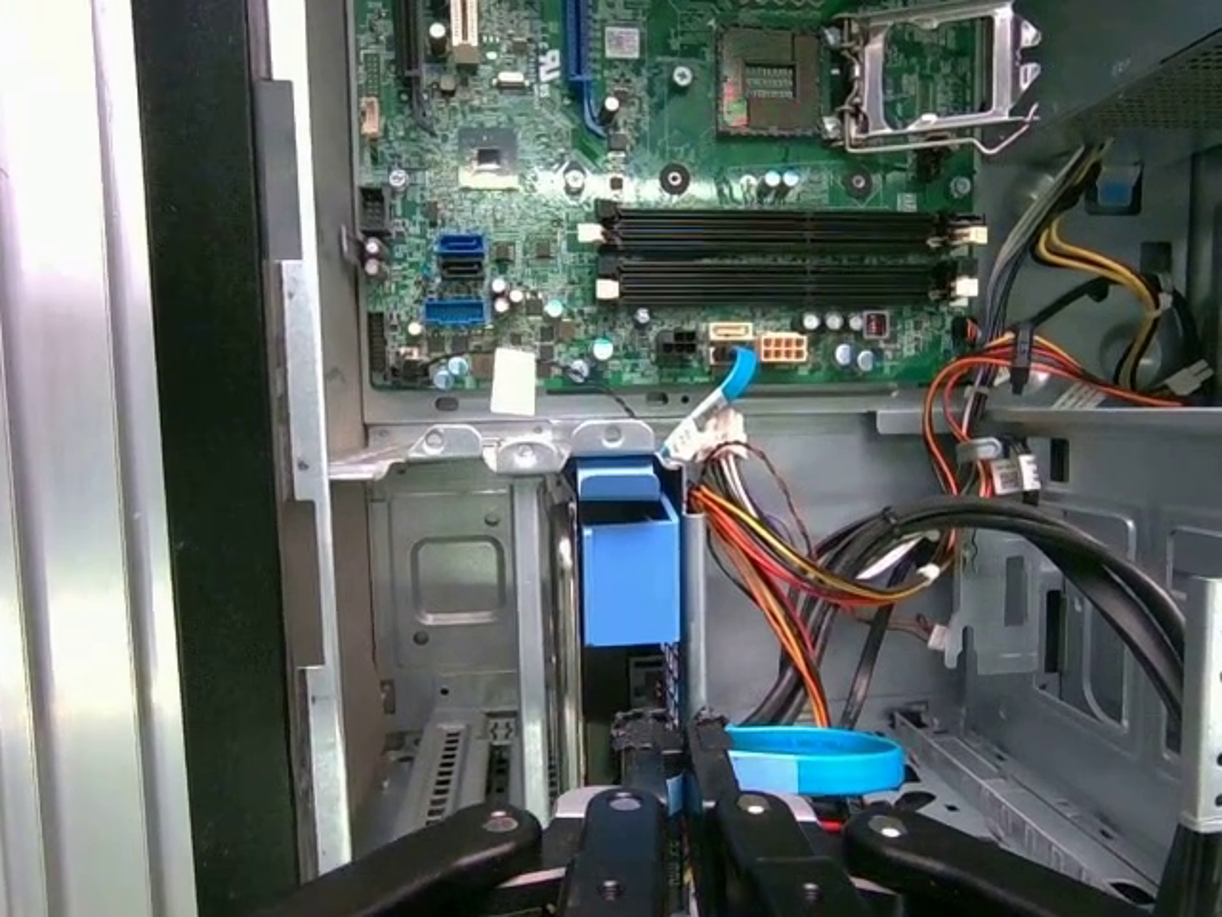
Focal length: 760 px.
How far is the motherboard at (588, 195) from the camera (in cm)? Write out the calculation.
Actual size ≈ 24.7 cm
Opposite edges: (359, 195), (972, 195)
Apparent size = 972 - 359 = 613 px
Depth = focal length · actual size / apparent size = 760 · 24.7 / 613 = 30.6 cm
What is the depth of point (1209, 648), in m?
0.175
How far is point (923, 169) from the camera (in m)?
0.310
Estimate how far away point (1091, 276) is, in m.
0.333
